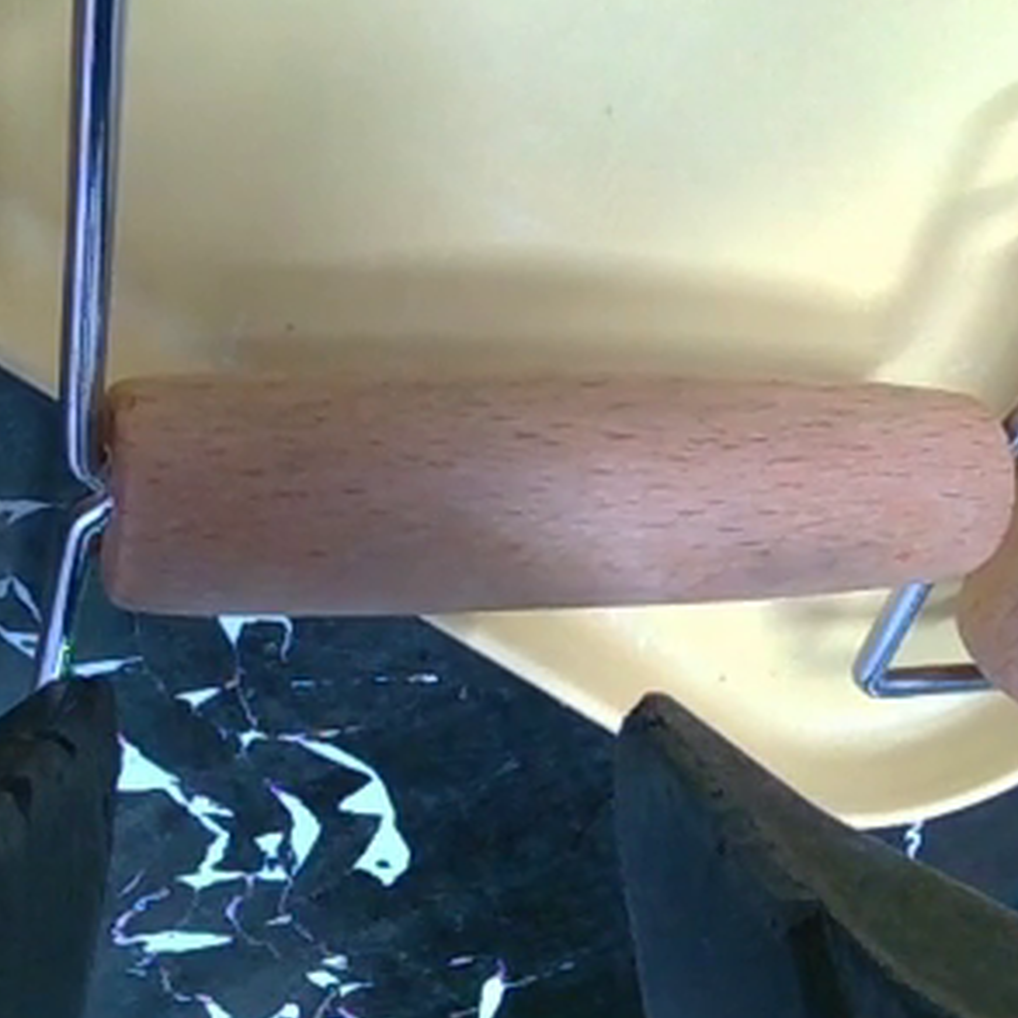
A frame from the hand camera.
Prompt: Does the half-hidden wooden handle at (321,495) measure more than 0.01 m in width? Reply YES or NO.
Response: YES

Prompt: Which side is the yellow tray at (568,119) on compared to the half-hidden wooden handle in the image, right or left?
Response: right

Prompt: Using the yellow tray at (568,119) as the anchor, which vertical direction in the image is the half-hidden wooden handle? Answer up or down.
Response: down

